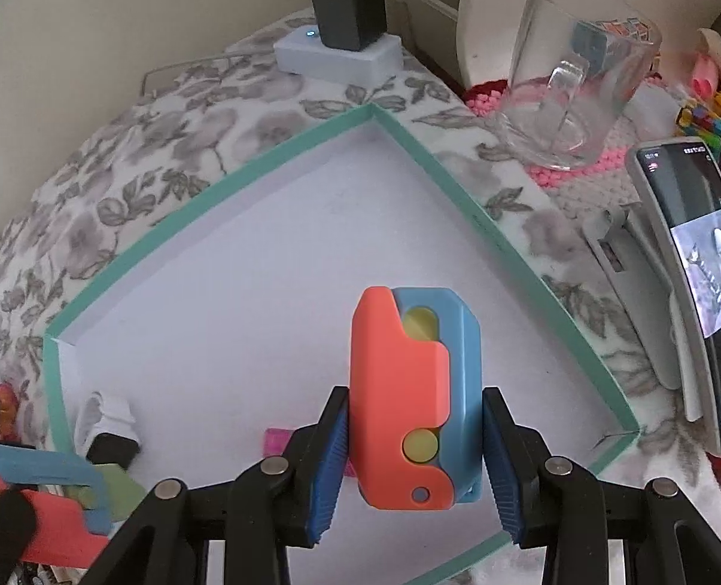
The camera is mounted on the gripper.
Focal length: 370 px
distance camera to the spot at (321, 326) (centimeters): 18.3
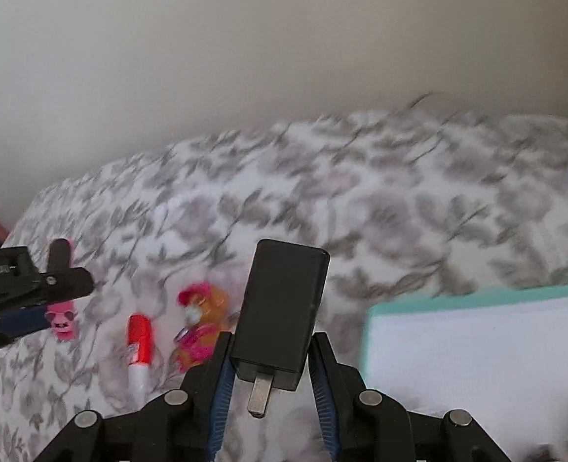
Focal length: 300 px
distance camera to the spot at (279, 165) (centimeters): 36.0
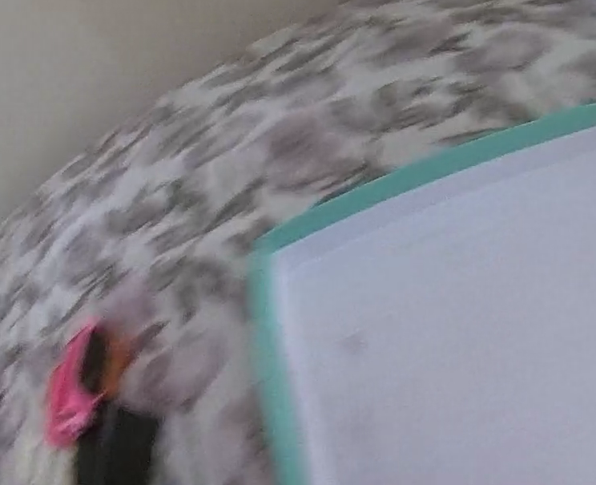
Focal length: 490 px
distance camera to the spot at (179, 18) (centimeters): 48.1
